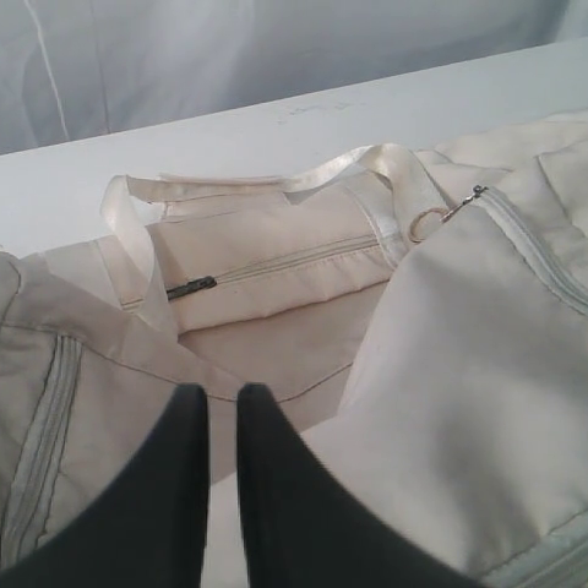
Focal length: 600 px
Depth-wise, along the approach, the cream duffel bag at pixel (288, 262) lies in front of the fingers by 13in.
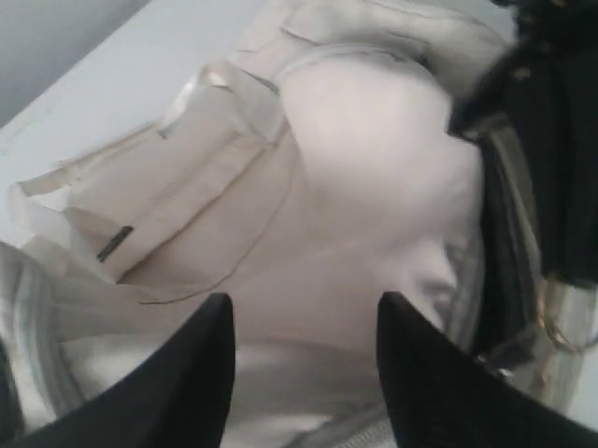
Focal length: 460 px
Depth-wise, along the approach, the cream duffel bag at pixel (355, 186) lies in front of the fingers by 8in.
